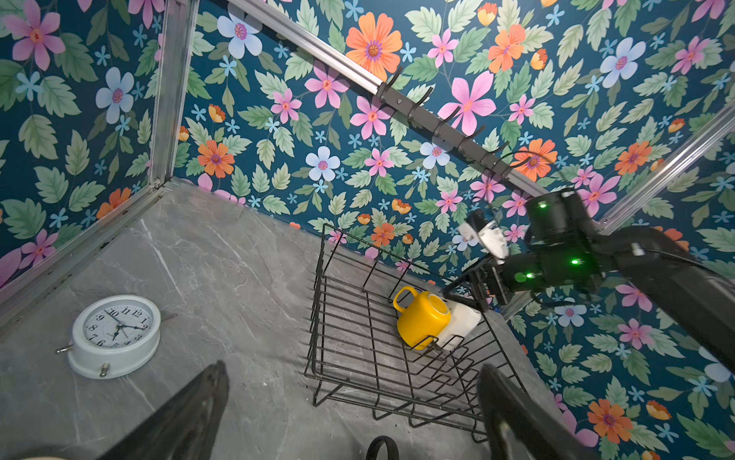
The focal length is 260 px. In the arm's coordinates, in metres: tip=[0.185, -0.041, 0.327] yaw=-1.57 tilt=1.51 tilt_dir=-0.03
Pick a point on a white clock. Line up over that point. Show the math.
White clock: at (115, 334)
Going straight down, the gripper lands: below the image
Offset right in the image ≈ -0.173 m
Offset up in the image ≈ 0.155 m
Image right, in the arm's axes = (cos(yaw), sin(yaw)) = (cos(-1.57), sin(-1.57)) = (0.001, -1.000)
Image up, in the arm's axes = (-sin(yaw), cos(yaw)) = (1.000, 0.001)
Move = offset right · image right + offset up · image up = -0.173 · (0.001, -1.000) + 0.155 · (1.000, 0.001) = (0.155, 0.173) m
New position = tip + move = (0.185, -0.041) + (0.155, 0.173) = (0.340, 0.132) m
Distance to move = √(0.155² + 0.173²) = 0.232 m
Already lined up (within 0.02 m)? 0.232 ≥ 0.02, so no
